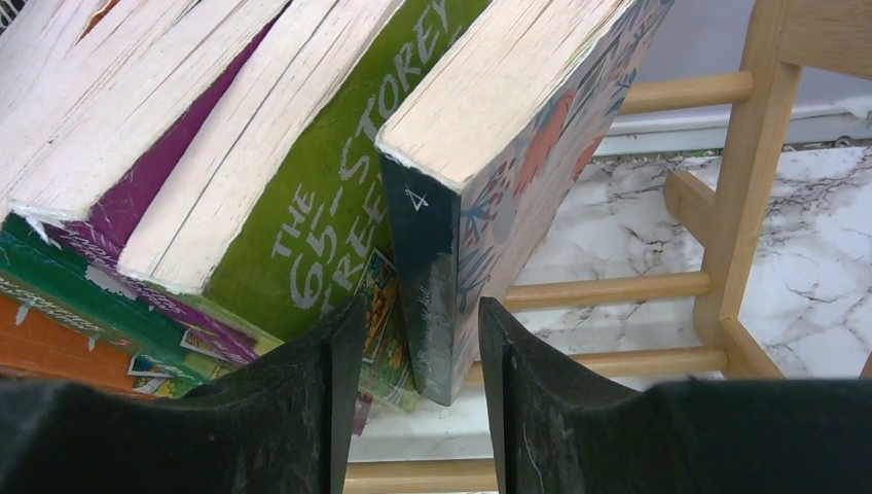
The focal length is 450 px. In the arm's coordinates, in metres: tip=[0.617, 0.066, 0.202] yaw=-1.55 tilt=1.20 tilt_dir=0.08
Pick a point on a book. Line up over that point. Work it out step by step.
Book: pixel (488, 139)
Going straight down, the gripper lands at: (418, 305)
Error right in the image ≈ 0.025 m
Error up in the image ≈ 0.022 m
Image right, in the arm's axes = (cos(yaw), sin(yaw)) = (cos(-1.55), sin(-1.55)) = (0.021, -1.000)
Image up, in the arm's axes = (-sin(yaw), cos(yaw)) = (1.000, 0.021)
Move = error right × image right + error up × image up = 0.025 × (0.021, -1.000) + 0.022 × (1.000, 0.021) = (0.023, -0.025) m
New position = tip + move = (0.617, 0.066) + (0.023, -0.025) = (0.640, 0.041) m
Length of the move = √(0.023² + (-0.025)²) = 0.034 m
Lined up already (within 0.02 m)? 0.034 ≥ 0.02, so no
